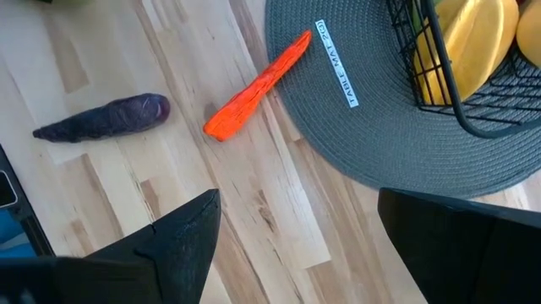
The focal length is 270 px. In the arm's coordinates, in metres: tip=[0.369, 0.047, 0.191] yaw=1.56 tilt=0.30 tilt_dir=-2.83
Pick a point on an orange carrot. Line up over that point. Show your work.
Orange carrot: pixel (258, 84)
Spot straight below the gripper: (302, 155)
Gap right in the picture: about -0.046 m
Gap up in the picture: about 0.075 m
Picture right, in the arm's axes = (cos(yaw), sin(yaw)) = (cos(1.56), sin(1.56)) = (0.011, 1.000)
Picture up, in the arm's axes = (-sin(yaw), cos(yaw)) = (-1.000, 0.011)
Move = gap right * picture right + gap up * picture up = -0.046 * (0.011, 1.000) + 0.075 * (-1.000, 0.011) = (-0.076, -0.045) m
New position = tip + move = (0.369, 0.047) + (-0.076, -0.045) = (0.293, 0.002) m
Distance to move = sqrt((-0.076)^2 + (-0.045)^2) = 0.088 m
Lined up before moving (within 0.02 m)? 0.088 >= 0.02, so no
